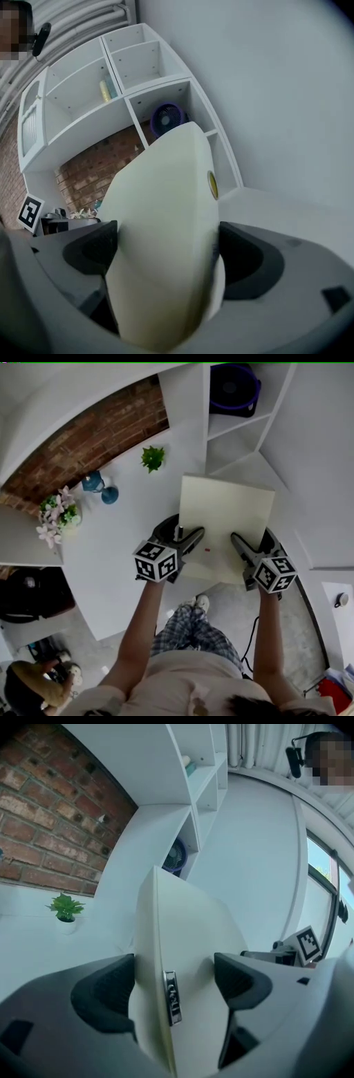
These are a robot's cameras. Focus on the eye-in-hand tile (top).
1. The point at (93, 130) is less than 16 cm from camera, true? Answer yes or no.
no
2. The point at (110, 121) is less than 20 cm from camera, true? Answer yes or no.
no
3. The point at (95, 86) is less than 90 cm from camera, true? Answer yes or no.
yes
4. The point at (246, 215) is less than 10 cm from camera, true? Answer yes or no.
no
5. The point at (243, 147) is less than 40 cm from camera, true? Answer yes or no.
no
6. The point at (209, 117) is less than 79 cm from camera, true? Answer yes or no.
yes
